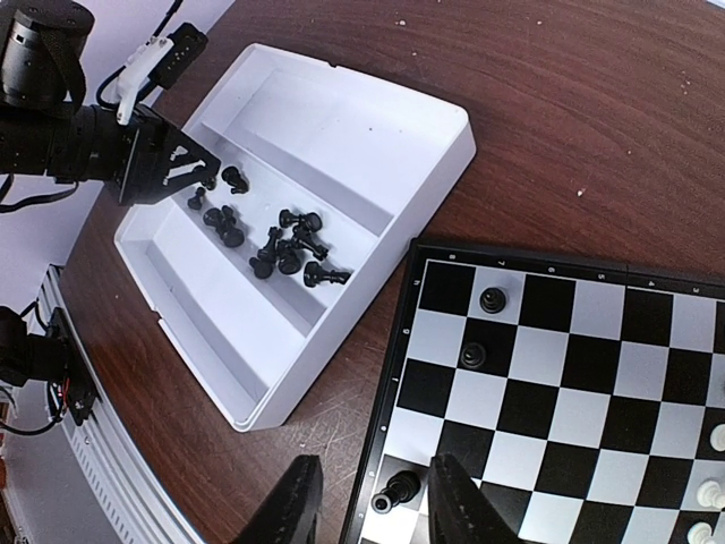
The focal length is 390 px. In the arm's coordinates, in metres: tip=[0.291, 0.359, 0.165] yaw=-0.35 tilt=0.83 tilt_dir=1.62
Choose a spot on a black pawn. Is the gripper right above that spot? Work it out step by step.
Black pawn: pixel (401, 490)
Where the gripper would land: (463, 429)
Gap right in the image ≈ -0.036 m
Gap up in the image ≈ -0.036 m
Image right, in the arm's axes = (cos(yaw), sin(yaw)) = (cos(-0.35), sin(-0.35)) = (0.939, -0.343)
Image up, in the arm's axes = (-sin(yaw), cos(yaw)) = (0.343, 0.939)
Move = gap right · image right + gap up · image up = -0.036 · (0.939, -0.343) + (-0.036) · (0.343, 0.939) = (-0.046, -0.021) m
New position = tip + move = (0.291, 0.359) + (-0.046, -0.021) = (0.245, 0.338) m
Length of the move = √((-0.046)² + (-0.021)²) = 0.051 m
Lined up (within 0.02 m)? 0.051 ≥ 0.02, so no
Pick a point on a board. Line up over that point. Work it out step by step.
Board: pixel (590, 410)
Where the gripper would land: (463, 429)
Gap right in the image ≈ 0.076 m
Gap up in the image ≈ 0.003 m
Image right, in the arm's axes = (cos(yaw), sin(yaw)) = (cos(-0.35), sin(-0.35)) = (0.939, -0.343)
Image up, in the arm's axes = (-sin(yaw), cos(yaw)) = (0.343, 0.939)
Move = gap right · image right + gap up · image up = 0.076 · (0.939, -0.343) + 0.003 · (0.343, 0.939) = (0.072, -0.023) m
New position = tip + move = (0.291, 0.359) + (0.072, -0.023) = (0.363, 0.336) m
Length of the move = √(0.072² + (-0.023)²) = 0.076 m
Lined up to begin with (within 0.02 m)? 0.076 ≥ 0.02, so no
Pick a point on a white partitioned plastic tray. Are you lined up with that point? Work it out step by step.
White partitioned plastic tray: pixel (348, 146)
Where the gripper would land: (463, 429)
Gap right in the image ≈ -0.078 m
Gap up in the image ≈ 0.222 m
Image right, in the arm's axes = (cos(yaw), sin(yaw)) = (cos(-0.35), sin(-0.35)) = (0.939, -0.343)
Image up, in the arm's axes = (-sin(yaw), cos(yaw)) = (0.343, 0.939)
Move = gap right · image right + gap up · image up = -0.078 · (0.939, -0.343) + 0.222 · (0.343, 0.939) = (0.003, 0.235) m
New position = tip + move = (0.291, 0.359) + (0.003, 0.235) = (0.294, 0.594) m
Length of the move = √(0.003² + 0.235²) = 0.235 m
Lined up (within 0.02 m)? 0.235 ≥ 0.02, so no
